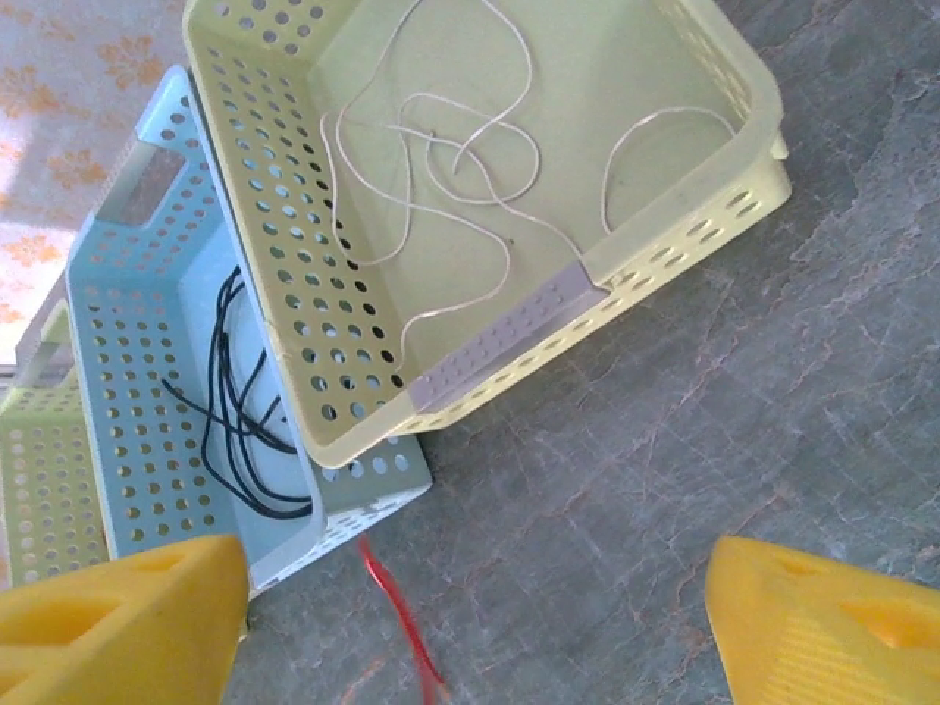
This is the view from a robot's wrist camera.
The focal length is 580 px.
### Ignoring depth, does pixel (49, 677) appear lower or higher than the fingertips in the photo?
lower

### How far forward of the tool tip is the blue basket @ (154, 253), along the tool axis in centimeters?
36.7 centimetres

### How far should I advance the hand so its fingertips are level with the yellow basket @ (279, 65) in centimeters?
34.6 centimetres

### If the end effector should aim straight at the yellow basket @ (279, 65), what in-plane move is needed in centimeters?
left by 12.8 centimetres / up by 7.6 centimetres

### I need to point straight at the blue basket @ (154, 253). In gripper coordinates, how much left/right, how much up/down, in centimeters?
left by 25.3 centimetres / down by 5.7 centimetres

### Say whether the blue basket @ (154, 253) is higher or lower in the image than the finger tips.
higher

